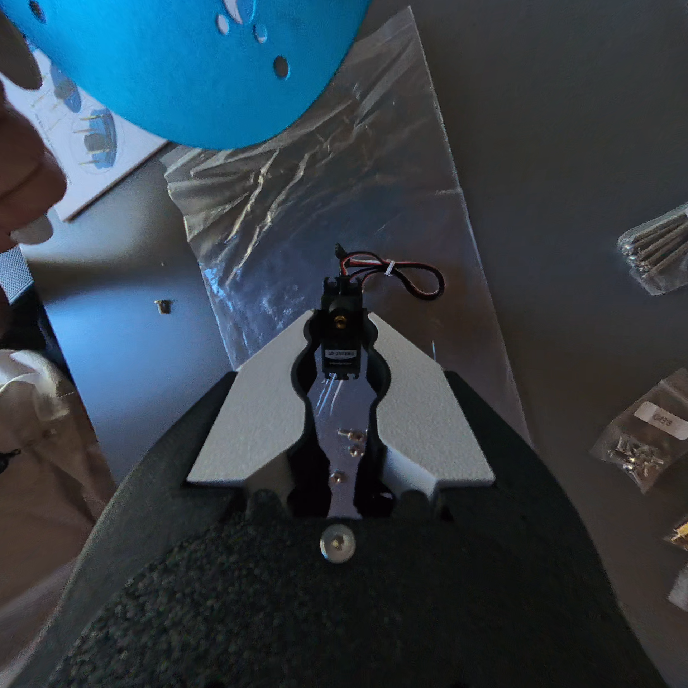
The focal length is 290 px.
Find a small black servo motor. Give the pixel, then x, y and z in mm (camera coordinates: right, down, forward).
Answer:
(339, 342), at (-2, -1, 138)

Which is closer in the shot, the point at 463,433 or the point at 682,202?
the point at 463,433

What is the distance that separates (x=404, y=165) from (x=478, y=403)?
0.496 feet

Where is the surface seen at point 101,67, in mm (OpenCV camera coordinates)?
(-69, -79, 82)

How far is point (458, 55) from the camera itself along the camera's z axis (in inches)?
6.28

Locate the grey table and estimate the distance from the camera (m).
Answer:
[558, 130], 0.155 m

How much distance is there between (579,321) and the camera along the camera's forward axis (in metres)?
0.162

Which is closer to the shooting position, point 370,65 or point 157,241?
point 370,65

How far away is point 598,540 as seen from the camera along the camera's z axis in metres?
0.172

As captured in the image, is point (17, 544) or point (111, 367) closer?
point (111, 367)

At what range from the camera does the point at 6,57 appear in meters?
0.104

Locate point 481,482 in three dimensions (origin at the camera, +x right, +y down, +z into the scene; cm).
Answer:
(3.0, 3.0, 6.3)

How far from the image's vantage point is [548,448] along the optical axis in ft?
0.564

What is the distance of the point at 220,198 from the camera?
7.64 inches

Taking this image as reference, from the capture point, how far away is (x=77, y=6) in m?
0.075

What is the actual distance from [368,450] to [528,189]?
0.596 ft

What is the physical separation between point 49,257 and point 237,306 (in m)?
0.163

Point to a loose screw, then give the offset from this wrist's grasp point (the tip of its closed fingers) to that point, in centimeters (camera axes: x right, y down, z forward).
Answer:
(162, 306), offset (-13.1, -1.2, 5.8)

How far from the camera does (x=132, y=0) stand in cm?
7.3

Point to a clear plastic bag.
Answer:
(335, 167)

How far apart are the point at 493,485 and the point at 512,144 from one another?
0.595 feet
